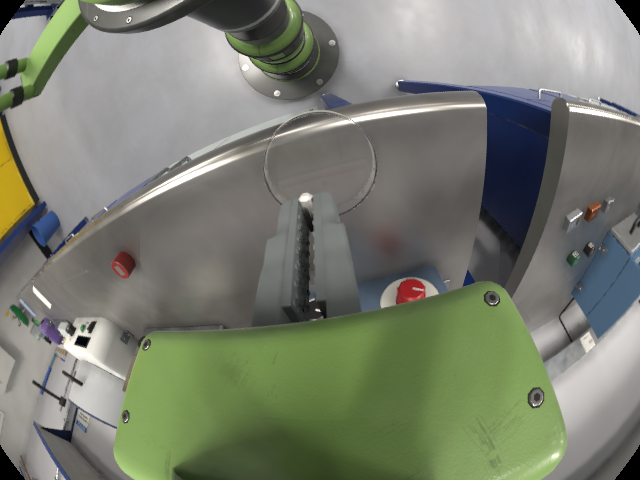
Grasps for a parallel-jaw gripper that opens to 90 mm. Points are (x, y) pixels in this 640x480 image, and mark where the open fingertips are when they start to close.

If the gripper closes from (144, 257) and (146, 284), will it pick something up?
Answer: No

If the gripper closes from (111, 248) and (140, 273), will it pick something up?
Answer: Yes

